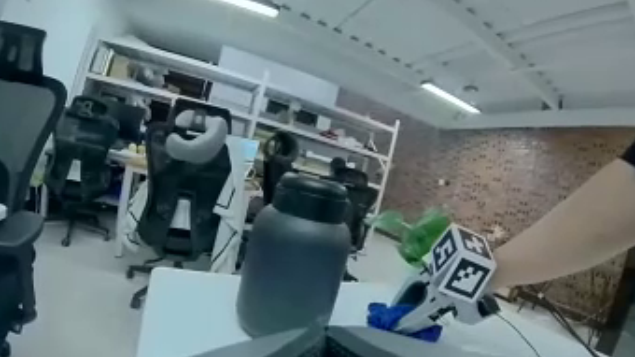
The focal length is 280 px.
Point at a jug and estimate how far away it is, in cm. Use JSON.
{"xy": [294, 257], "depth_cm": 32.8}
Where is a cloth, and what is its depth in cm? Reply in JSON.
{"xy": [400, 320], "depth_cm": 41.2}
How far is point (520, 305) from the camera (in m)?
2.896
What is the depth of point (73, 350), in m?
0.957
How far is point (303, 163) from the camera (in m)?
3.390
